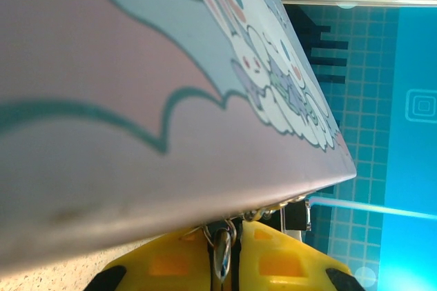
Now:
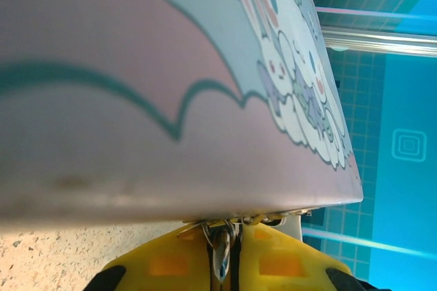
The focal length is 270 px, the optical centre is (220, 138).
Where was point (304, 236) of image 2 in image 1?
[314, 205]
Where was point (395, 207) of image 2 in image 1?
[409, 172]
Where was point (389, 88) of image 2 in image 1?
[402, 46]
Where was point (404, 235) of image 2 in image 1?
[419, 199]
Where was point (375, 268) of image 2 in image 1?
[388, 235]
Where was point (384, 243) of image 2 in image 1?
[398, 209]
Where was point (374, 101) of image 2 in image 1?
[386, 60]
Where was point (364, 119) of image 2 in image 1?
[375, 81]
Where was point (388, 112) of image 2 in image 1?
[401, 72]
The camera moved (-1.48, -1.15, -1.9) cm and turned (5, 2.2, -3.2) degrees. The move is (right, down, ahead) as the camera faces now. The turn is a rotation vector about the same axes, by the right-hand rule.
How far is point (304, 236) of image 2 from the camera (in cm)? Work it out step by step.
Same point in image 1: (314, 205)
Lens distortion: small
Corrected for the turn = (314, 205) rotated by (-5, -2.2, 3.2) degrees = (300, 235)
Disparity in x = 300 - 304 = -4 px, too small to triangulate
Estimated depth ≈ 63.3 cm
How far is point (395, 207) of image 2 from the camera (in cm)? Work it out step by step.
Same point in image 1: (409, 172)
Lens distortion: small
Corrected for the turn = (409, 172) rotated by (-5, -2.2, 3.2) degrees = (394, 205)
Disparity in y = 205 - 207 = -2 px, too small to triangulate
Estimated depth ≈ 62.0 cm
